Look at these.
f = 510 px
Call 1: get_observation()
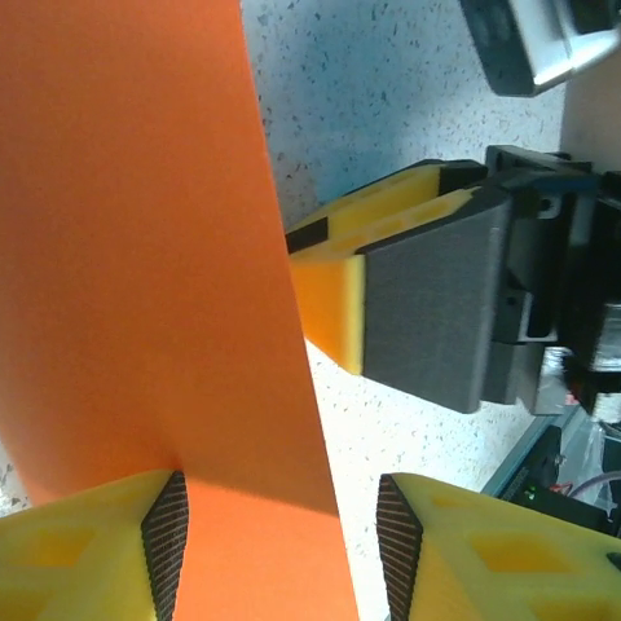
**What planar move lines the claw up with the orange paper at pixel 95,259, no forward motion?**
left: 31 mm, then up: 43 mm

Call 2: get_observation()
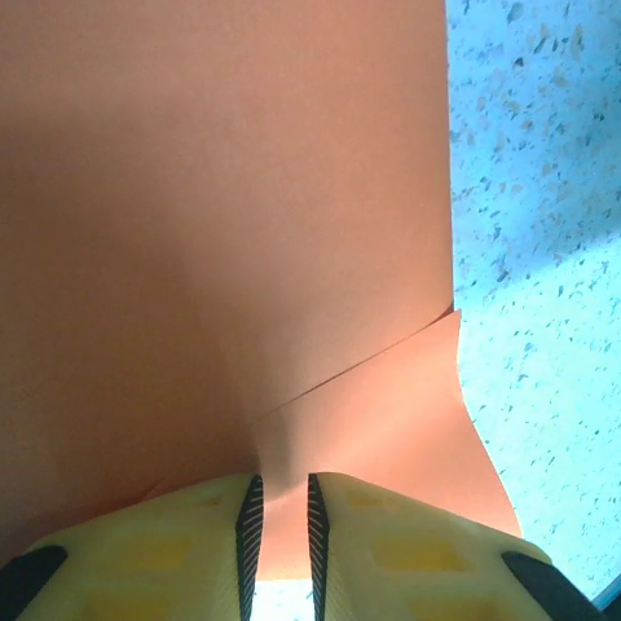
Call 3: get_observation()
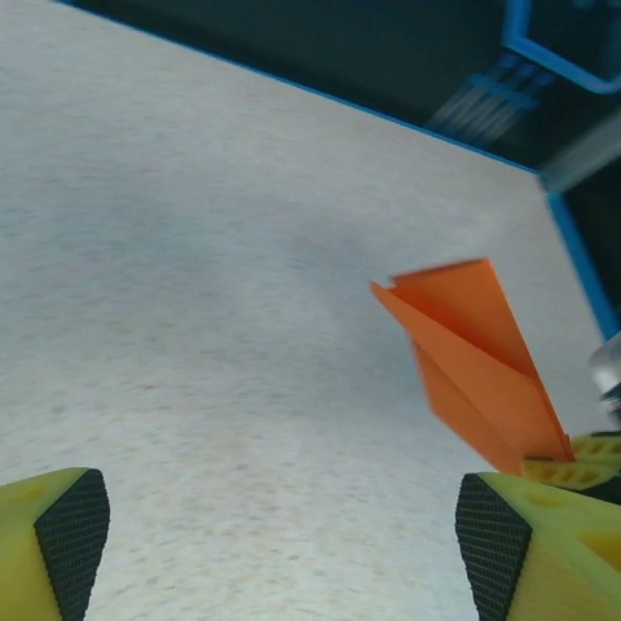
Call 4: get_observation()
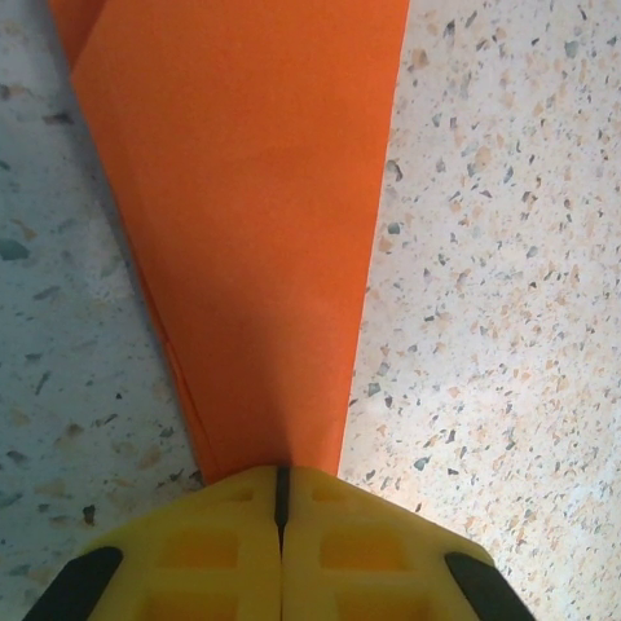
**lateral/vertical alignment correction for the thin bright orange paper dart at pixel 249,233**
left: 5 mm, then up: 49 mm

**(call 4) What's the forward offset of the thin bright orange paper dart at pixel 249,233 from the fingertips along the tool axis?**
5 mm

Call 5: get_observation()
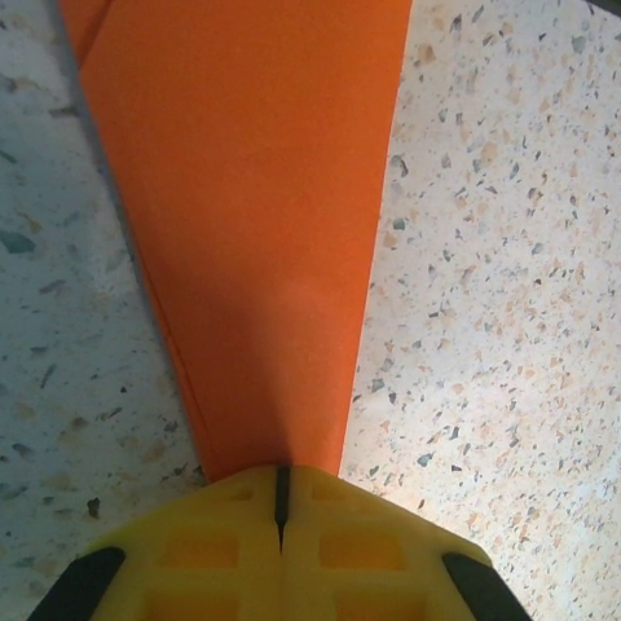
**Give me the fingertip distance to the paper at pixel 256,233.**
49 mm

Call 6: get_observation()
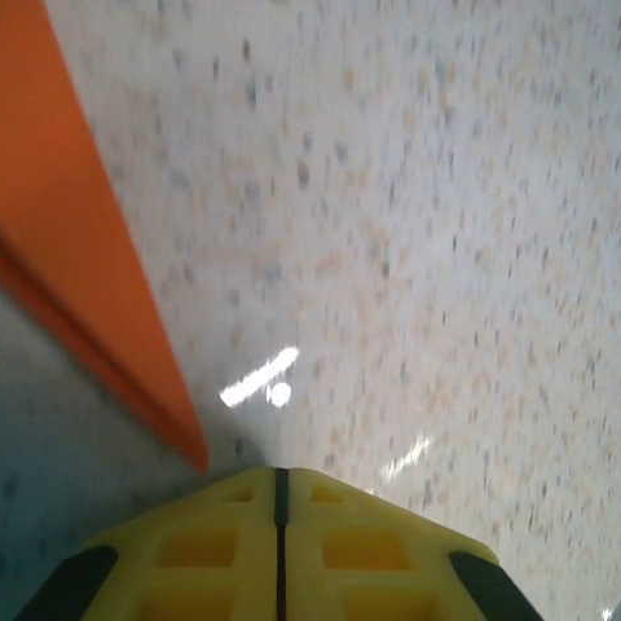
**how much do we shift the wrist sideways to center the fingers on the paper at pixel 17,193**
left: 35 mm

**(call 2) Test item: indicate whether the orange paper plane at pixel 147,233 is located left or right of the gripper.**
left

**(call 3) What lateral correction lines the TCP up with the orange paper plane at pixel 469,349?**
right: 96 mm

